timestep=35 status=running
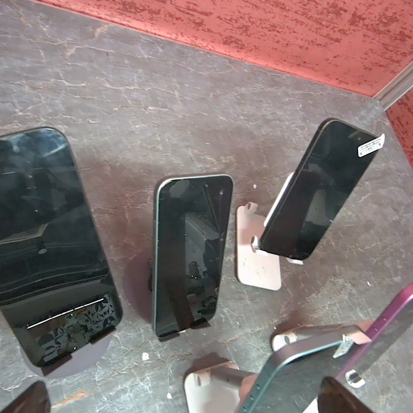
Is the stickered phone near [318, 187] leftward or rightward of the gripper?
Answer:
right
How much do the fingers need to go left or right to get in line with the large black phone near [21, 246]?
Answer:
0.10 meters left
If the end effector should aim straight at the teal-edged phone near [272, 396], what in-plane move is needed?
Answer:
0.05 meters right; 0.07 meters down
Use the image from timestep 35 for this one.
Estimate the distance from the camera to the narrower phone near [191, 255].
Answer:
0.24 meters
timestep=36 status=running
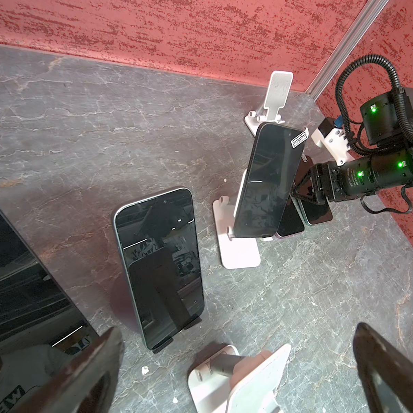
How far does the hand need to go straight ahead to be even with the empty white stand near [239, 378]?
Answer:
0.04 meters
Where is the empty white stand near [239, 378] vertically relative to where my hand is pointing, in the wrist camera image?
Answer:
0.10 meters down
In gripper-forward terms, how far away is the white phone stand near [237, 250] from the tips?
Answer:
0.23 meters
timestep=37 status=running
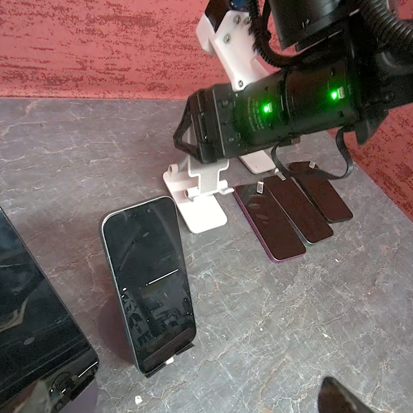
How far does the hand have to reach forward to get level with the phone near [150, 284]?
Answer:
0.13 meters
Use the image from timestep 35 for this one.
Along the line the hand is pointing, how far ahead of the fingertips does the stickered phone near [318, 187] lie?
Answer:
0.22 meters
